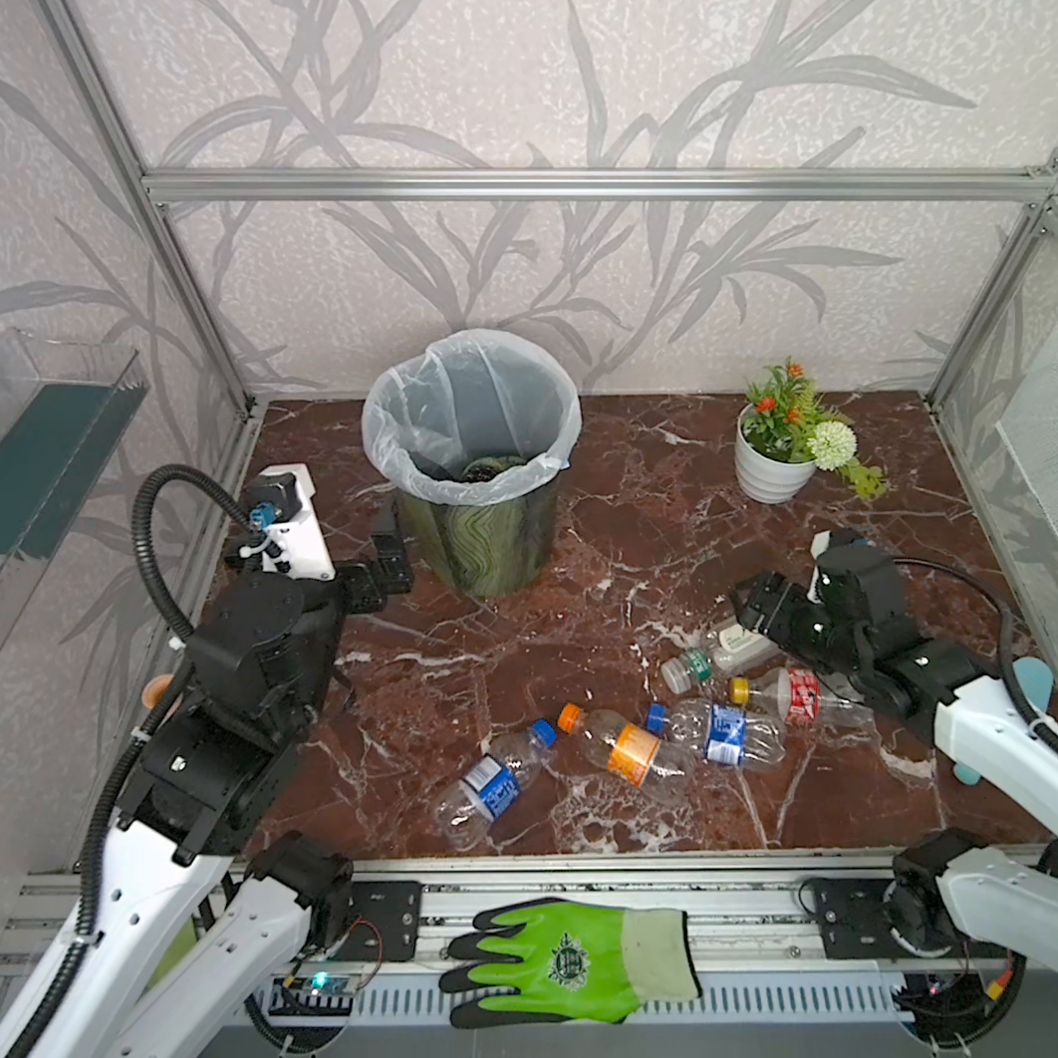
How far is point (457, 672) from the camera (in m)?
0.926
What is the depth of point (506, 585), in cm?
97.9
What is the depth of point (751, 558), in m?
1.042
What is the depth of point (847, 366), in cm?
123.7
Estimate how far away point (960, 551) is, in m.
1.046
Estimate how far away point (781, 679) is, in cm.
90.6
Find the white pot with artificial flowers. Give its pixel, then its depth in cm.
(787, 429), 99.5 cm
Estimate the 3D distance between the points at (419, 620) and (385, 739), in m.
0.159
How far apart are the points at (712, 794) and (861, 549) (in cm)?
35.3
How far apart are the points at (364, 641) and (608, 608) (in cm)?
32.4
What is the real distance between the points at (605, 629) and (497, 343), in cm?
39.6
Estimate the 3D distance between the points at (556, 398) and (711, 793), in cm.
48.8
